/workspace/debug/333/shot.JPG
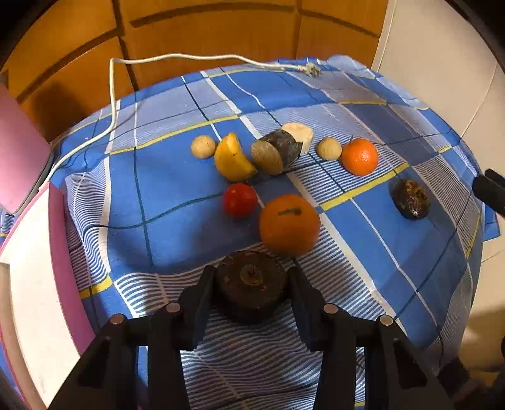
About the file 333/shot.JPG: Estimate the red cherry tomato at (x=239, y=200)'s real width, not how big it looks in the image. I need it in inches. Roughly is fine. 1
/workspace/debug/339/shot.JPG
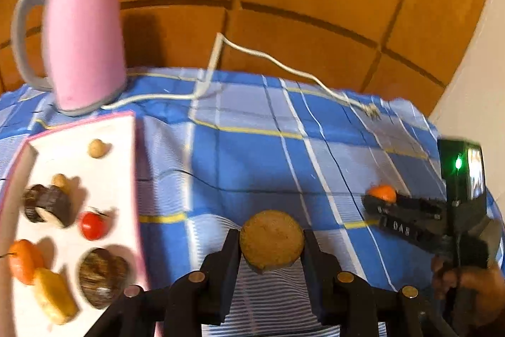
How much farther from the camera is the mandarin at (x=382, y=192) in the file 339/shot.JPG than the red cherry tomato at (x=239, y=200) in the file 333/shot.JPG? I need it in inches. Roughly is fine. 5
